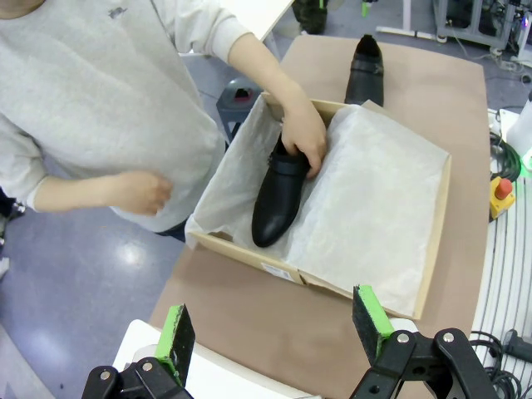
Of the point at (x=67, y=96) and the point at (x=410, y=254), the point at (x=410, y=254) is lower.
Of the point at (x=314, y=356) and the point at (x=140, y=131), the point at (x=140, y=131) is higher.
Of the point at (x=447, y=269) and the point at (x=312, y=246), the point at (x=447, y=269) is lower.
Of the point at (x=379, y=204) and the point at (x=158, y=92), the point at (x=379, y=204) is lower.
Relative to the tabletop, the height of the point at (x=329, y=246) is four inches.
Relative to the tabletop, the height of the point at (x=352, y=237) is four inches.
